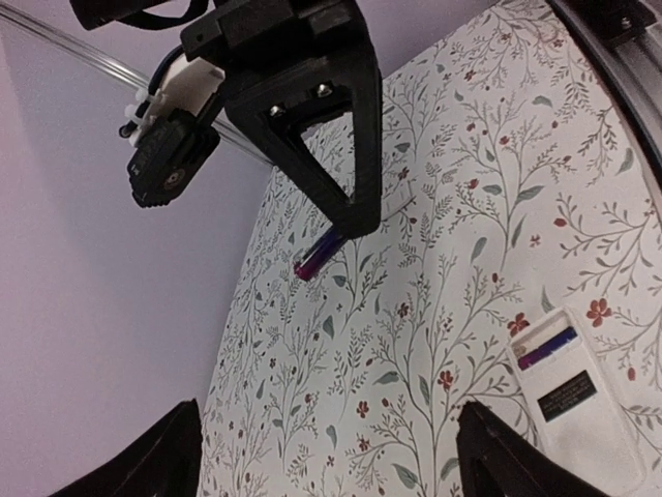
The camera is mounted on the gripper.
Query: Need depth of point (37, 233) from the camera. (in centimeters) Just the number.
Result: 51.0
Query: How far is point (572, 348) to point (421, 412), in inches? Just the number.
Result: 5.4
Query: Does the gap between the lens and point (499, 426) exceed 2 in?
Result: yes
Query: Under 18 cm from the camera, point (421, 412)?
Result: no
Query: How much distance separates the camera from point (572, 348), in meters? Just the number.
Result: 0.179
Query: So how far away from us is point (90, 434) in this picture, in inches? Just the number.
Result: 18.4
